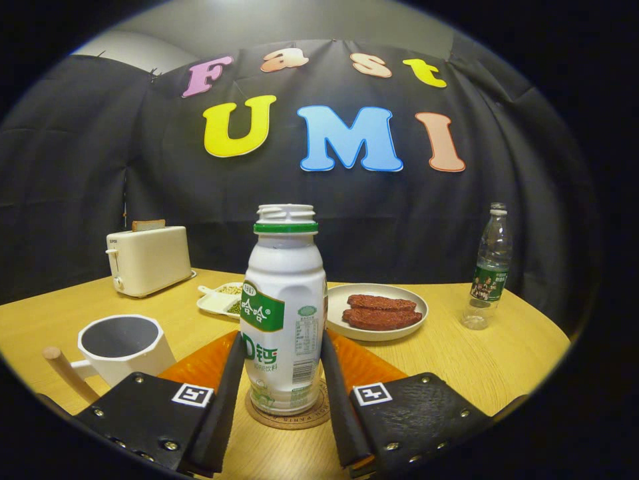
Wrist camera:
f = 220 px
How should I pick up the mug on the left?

Grip it by its handle and keep it upright in case there is anything inside.

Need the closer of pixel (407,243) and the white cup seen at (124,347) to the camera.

The white cup seen at (124,347).

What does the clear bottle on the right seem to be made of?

It seems to be made of transparent plastic.

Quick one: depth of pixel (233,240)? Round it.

31 in.

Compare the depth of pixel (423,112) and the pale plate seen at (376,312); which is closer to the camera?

The pale plate seen at (376,312).

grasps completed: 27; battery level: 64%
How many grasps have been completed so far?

27 grasps

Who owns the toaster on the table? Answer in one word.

Unknown

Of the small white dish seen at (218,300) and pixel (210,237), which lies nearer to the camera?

The small white dish seen at (218,300).

